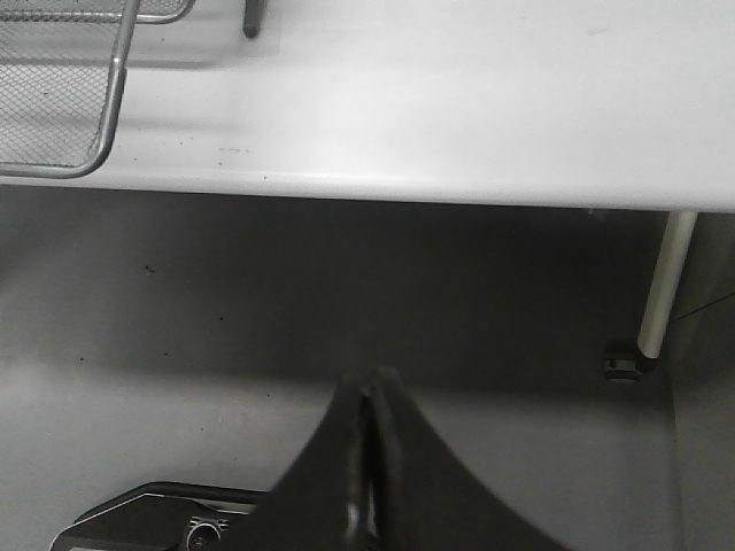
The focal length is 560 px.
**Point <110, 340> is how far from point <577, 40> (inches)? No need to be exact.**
Estimated: 39 inches.

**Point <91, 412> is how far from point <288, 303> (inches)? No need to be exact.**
Estimated: 16 inches.

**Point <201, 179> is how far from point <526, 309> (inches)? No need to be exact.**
Estimated: 32 inches.

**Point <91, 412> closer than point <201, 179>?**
Nope.

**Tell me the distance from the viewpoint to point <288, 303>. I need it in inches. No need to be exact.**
Somewhere near 43 inches.

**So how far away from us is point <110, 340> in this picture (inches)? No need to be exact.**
43 inches or so.

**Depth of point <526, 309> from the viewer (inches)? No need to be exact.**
Its depth is about 42 inches.

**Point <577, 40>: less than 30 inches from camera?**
Yep.

